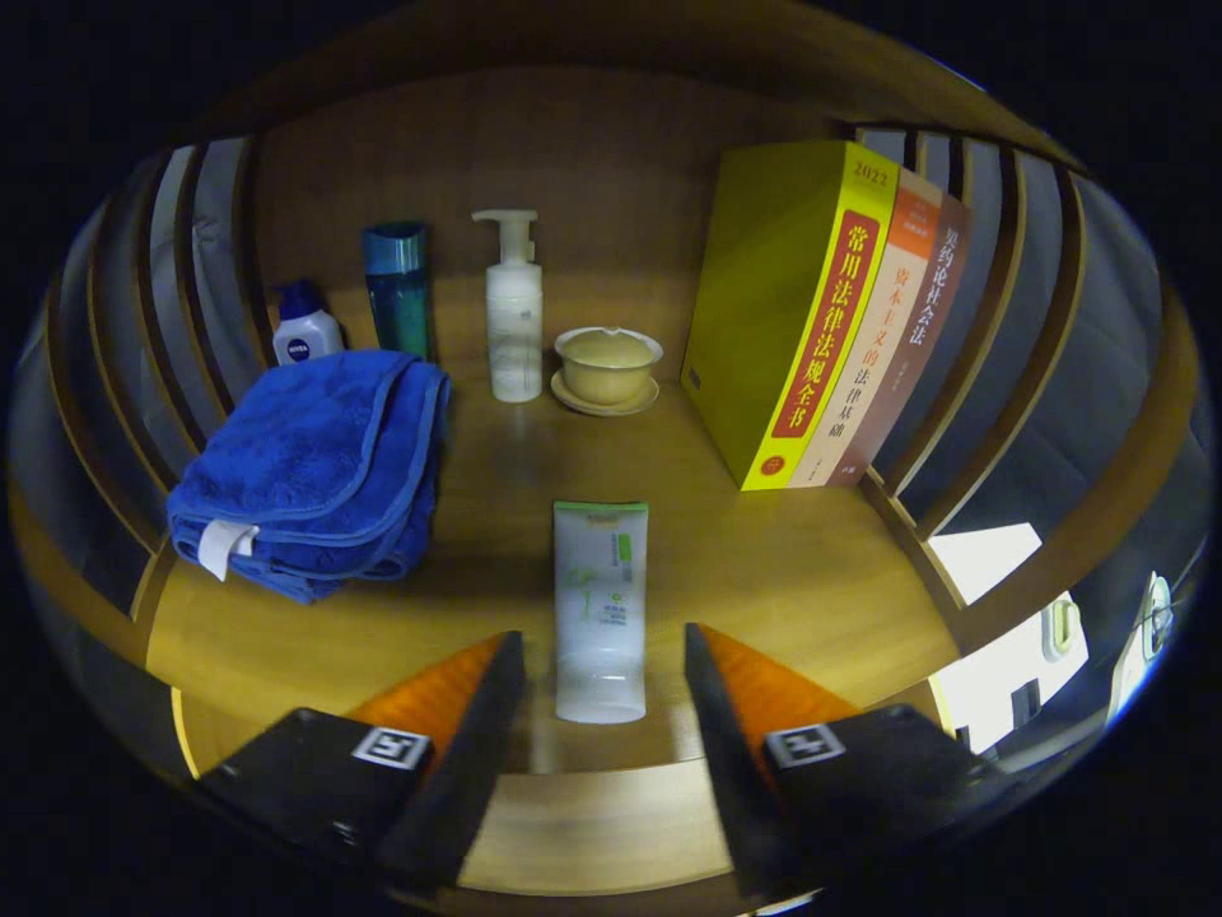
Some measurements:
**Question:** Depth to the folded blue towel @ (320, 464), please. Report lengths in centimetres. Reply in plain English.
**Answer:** The z-distance from the camera to the folded blue towel @ (320, 464) is 18.3 centimetres.

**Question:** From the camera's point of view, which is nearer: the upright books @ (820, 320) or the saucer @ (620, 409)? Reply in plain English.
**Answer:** Comparing how far the upright books @ (820, 320) and the saucer @ (620, 409) are from the camera, the nearer is the upright books.

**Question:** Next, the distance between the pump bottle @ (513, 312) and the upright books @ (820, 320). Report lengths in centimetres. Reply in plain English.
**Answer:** The distance from the pump bottle @ (513, 312) to the upright books @ (820, 320) is 21.9 centimetres.

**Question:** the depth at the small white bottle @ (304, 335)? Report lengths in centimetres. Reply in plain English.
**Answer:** Looking through the camera, the small white bottle @ (304, 335) is about 26.3 centimetres away.

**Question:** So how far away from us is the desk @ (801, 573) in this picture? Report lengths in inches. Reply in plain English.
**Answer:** In camera coordinates, the desk @ (801, 573) has a depth of 9.1 inches.

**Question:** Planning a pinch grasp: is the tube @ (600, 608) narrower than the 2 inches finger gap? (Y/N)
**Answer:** Y

